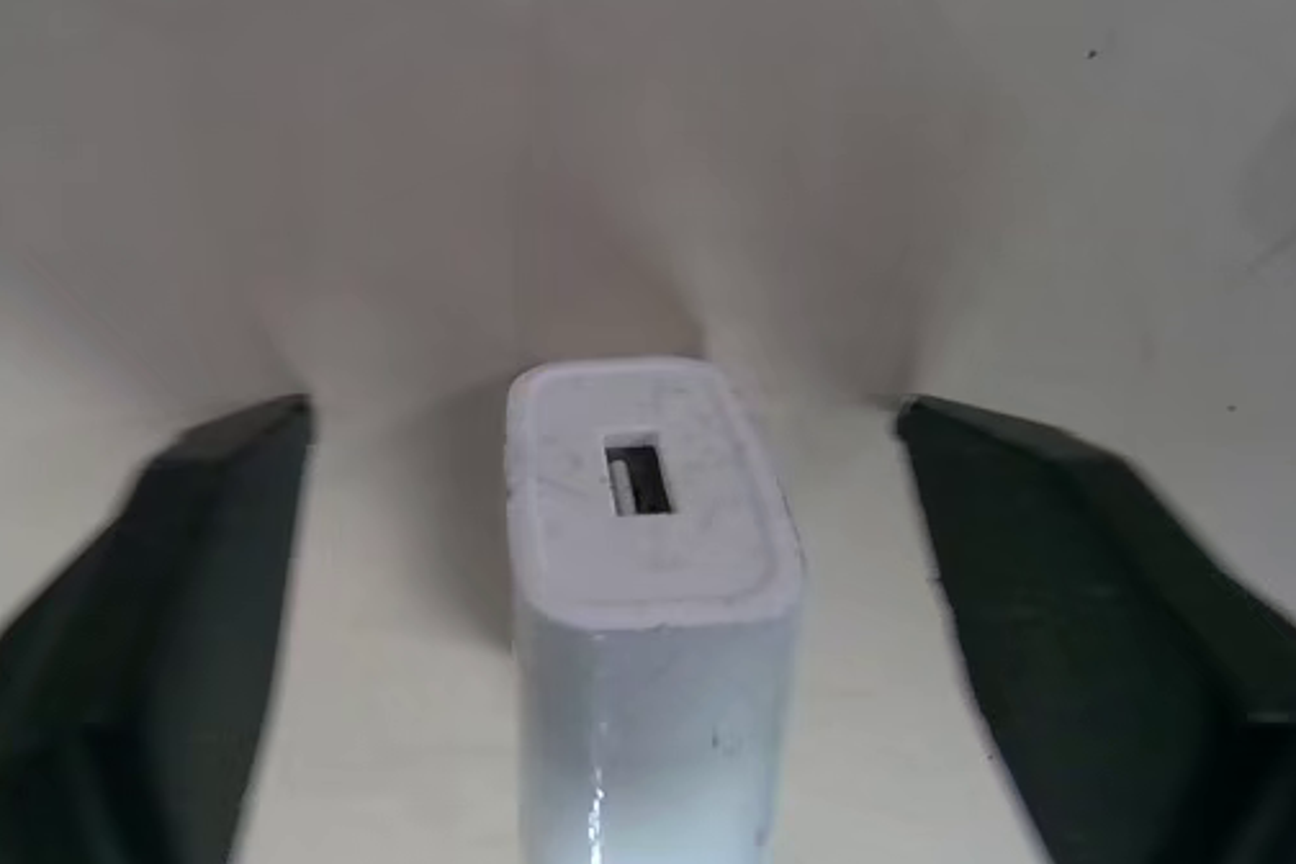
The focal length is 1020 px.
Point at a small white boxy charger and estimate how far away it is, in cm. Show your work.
Location: (649, 623)
Edges: (517, 670), (792, 659)
Size in the image = √((792 − 517)² + (670 − 659)²) = 275 px
True size ≈ 2.1 cm
Distance = focal length × true size ÷ size in the image = 1020 × 2.1 ÷ 275 = 7.8 cm
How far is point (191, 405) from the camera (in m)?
0.102
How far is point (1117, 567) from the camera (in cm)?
7.0
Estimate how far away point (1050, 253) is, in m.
0.098
